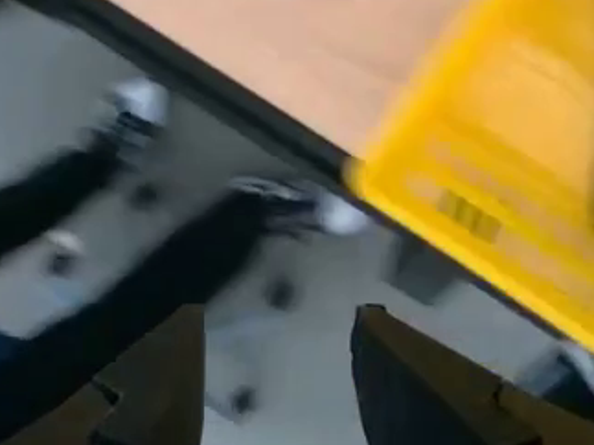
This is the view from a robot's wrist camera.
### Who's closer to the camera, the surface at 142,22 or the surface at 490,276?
surface at 490,276

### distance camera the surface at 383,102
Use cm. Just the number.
24.2

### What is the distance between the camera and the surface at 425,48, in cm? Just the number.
22.8

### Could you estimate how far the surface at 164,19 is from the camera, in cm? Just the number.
25.4

